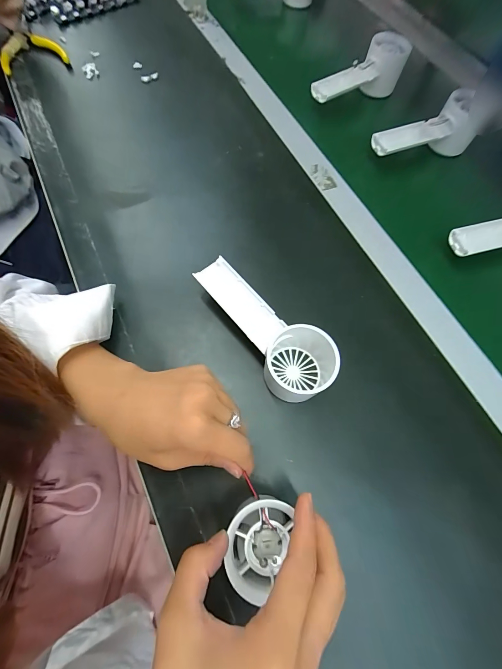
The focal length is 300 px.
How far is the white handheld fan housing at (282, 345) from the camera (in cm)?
27.8
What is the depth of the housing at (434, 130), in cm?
39.1
